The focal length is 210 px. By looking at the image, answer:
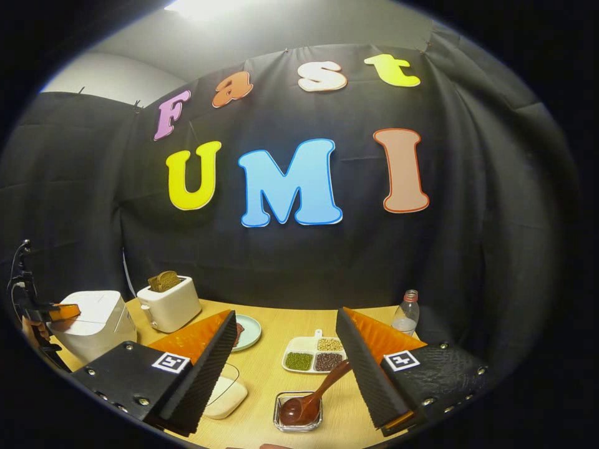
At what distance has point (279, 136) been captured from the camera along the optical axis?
0.614 metres

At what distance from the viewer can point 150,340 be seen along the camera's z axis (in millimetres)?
396

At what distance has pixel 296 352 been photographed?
42.7cm

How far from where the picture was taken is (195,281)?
0.738m

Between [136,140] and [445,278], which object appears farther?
[136,140]

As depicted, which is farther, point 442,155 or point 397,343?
point 442,155

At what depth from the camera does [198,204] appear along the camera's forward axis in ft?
2.303

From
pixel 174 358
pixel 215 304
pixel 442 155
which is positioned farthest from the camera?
pixel 215 304

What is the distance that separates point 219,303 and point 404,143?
3.093 feet

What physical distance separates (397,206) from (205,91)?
99.2 centimetres

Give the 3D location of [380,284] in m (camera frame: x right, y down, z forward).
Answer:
(0.265, 0.216, 0.579)

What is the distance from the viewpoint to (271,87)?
60.8 cm

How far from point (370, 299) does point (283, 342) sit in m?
0.317

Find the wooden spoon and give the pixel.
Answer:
(315, 400)

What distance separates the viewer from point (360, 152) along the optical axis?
55.1 centimetres

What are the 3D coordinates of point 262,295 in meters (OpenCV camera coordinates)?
(-0.132, 0.295, 0.675)

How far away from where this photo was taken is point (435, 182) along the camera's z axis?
50.3 cm

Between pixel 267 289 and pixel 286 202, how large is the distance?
1.155 feet
